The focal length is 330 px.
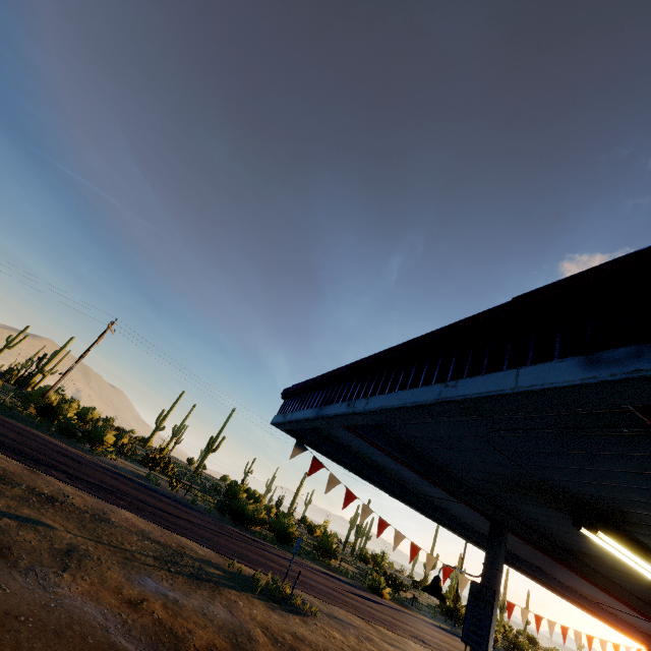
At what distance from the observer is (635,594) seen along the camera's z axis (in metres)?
6.25

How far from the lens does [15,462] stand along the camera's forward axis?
1089 cm

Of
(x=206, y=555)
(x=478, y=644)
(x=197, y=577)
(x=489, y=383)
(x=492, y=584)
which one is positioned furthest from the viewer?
(x=206, y=555)

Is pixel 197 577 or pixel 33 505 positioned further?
pixel 197 577

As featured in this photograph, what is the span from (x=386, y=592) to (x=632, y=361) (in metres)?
32.6

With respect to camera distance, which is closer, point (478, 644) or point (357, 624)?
point (478, 644)

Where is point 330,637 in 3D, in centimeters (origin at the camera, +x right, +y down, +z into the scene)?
(14, 965, 1008)

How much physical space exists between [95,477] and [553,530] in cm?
1691

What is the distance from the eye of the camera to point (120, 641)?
205 inches

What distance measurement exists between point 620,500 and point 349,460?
4665 mm

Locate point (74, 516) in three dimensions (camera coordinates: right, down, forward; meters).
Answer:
(-6.91, 5.26, 8.97)

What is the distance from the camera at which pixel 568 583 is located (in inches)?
328

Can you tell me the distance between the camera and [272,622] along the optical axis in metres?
8.91

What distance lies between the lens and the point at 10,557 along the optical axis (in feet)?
19.2

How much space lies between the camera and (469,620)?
4941mm

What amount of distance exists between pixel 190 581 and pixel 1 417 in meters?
15.9

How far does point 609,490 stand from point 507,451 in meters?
0.97

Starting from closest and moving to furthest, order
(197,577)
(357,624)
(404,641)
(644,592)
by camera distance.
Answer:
1. (644,592)
2. (197,577)
3. (357,624)
4. (404,641)

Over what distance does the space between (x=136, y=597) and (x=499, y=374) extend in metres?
8.53

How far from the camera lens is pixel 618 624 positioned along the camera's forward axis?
9.19 meters

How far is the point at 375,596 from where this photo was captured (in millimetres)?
22625

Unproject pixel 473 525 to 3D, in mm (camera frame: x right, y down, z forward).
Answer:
(3465, 4680, 7621)

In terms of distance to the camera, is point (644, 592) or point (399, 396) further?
point (644, 592)
